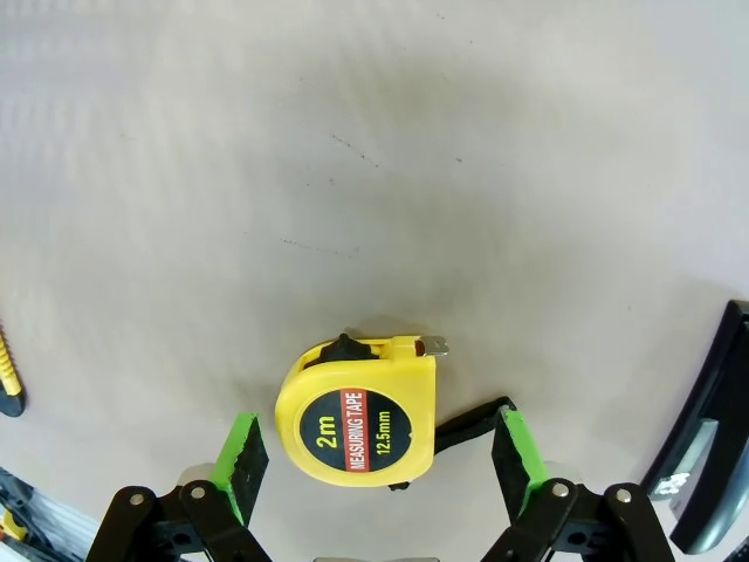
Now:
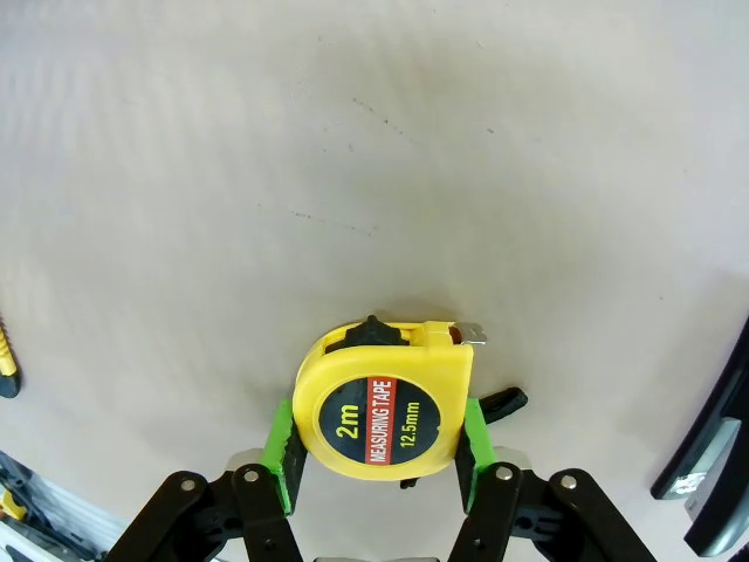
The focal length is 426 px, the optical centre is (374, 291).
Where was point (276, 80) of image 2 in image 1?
[261, 116]
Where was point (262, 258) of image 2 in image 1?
[252, 280]
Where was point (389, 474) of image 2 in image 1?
[369, 481]
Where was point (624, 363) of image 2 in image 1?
[598, 369]
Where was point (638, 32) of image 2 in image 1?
[597, 55]
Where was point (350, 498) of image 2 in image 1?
[342, 506]
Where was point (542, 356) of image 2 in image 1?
[517, 365]
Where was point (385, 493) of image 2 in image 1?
[376, 497]
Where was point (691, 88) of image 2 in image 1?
[651, 105]
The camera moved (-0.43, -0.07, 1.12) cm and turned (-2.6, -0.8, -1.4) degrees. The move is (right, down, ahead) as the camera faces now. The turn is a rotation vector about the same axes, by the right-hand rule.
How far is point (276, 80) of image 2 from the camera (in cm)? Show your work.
Match in image 1: (261, 116)
Lens distortion: too large to triangulate
Estimated depth ~ 10.8 cm
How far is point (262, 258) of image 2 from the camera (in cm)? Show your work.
Match in image 1: (252, 280)
Lens distortion: small
Without the rotation = (252, 280) rotated by (2.6, 0.8, 1.4) degrees = (259, 258)
Parallax in x = 259 - 262 = -3 px, too small to triangulate
Estimated depth ~ 13.2 cm
